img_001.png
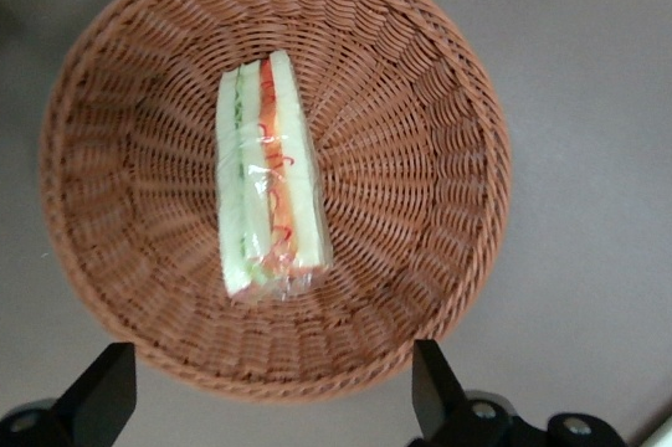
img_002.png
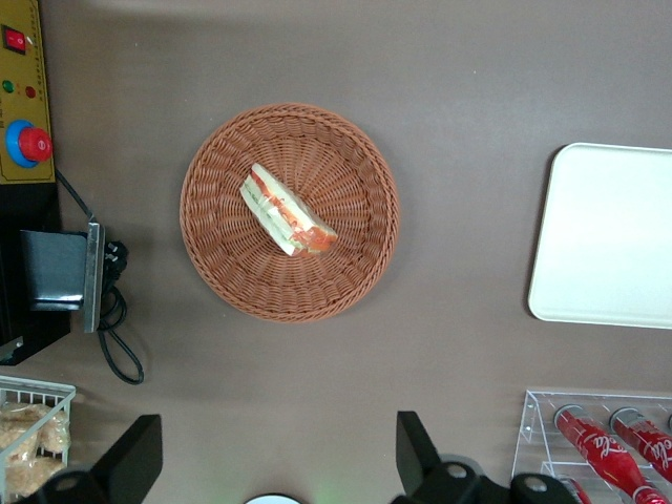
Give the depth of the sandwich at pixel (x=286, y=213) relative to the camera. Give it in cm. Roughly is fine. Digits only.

49

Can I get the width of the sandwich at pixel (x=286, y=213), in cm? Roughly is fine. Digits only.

6

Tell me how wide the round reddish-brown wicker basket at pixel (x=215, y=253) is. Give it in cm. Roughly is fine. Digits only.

29

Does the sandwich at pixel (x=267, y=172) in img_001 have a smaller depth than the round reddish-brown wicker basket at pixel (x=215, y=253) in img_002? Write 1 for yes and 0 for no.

1

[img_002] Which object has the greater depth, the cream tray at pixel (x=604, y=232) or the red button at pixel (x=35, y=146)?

cream tray

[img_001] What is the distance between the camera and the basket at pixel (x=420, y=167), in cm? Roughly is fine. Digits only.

34

